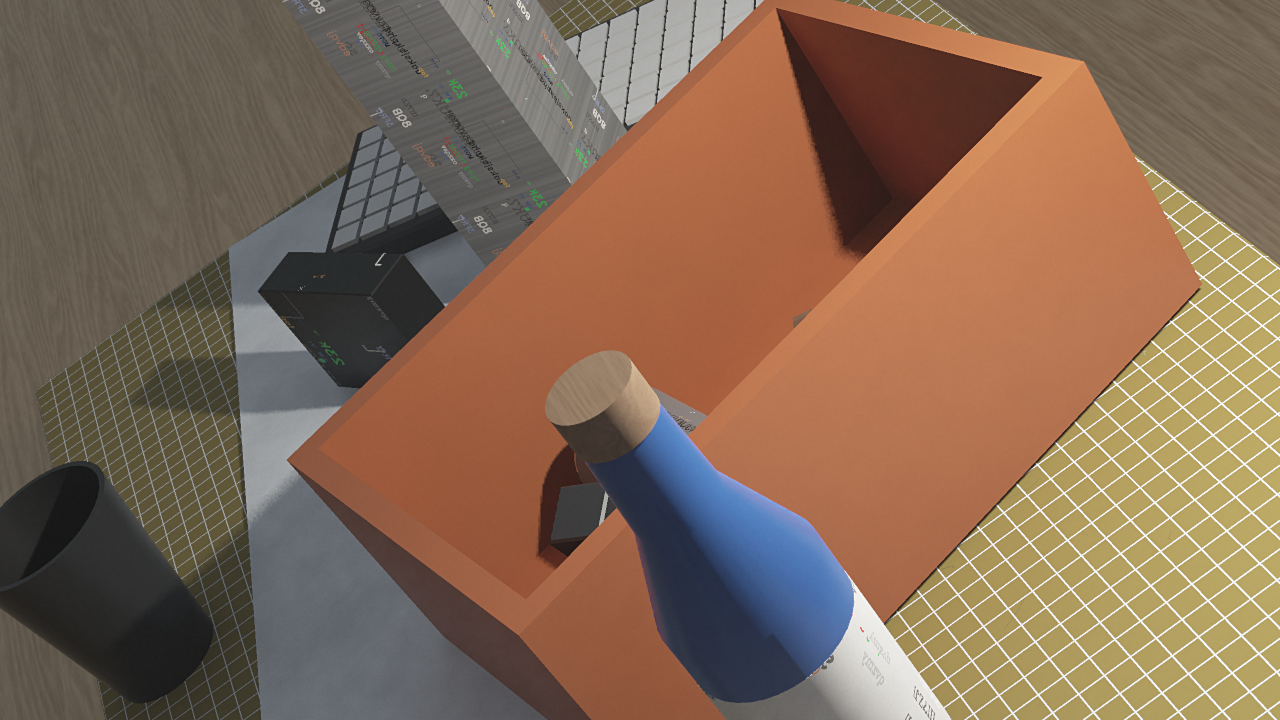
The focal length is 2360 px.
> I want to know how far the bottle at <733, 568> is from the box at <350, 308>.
47.9 centimeters
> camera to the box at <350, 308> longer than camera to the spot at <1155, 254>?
yes
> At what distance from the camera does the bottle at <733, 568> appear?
71.9 centimeters
